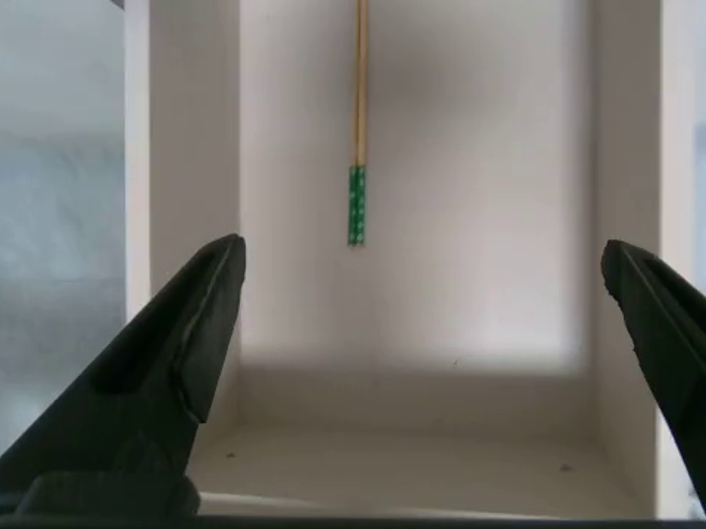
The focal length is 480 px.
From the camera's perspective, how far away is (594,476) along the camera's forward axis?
33.7 cm

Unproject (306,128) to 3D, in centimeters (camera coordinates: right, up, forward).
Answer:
(-4.1, 12.3, 43.8)

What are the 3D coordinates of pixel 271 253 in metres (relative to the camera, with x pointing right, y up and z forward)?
(-0.075, 0.010, 0.458)

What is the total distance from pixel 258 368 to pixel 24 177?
72.9 cm

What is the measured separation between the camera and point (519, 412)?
0.419 m

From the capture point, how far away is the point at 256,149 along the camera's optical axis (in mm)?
451

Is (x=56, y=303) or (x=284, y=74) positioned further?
(x=56, y=303)

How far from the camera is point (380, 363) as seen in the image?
17.39 inches

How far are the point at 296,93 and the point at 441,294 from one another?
0.728ft

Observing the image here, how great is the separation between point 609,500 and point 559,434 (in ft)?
0.358

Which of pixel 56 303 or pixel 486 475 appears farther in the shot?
pixel 56 303

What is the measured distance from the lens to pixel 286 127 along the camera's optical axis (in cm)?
44.2

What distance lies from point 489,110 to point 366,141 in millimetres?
108

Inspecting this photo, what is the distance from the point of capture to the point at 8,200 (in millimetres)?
931

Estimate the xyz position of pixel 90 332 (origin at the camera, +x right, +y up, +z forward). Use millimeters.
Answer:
(-467, -122, 899)

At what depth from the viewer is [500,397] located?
1.385 ft

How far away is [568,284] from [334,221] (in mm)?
212

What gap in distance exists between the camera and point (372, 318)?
0.439 meters

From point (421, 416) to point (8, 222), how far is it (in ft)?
2.884

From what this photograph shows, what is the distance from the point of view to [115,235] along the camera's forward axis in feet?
2.861

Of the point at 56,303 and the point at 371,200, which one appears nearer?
the point at 371,200
